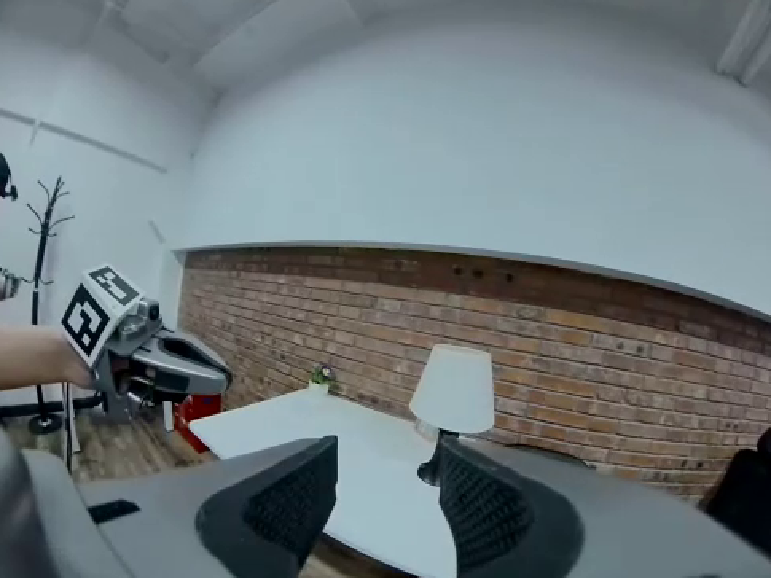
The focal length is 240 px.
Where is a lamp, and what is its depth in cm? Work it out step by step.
Pixel: (453, 390)
Endpoints: (414, 414), (493, 414)
Size in the image = 493 - 414 = 79 px
True size ≈ 18.2 cm
Distance from the camera = focal length * true size / size in the image = 240 * 18.2 / 79 = 55.3 cm
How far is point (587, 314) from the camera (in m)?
0.71
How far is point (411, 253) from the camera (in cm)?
96.4
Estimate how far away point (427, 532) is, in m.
0.39
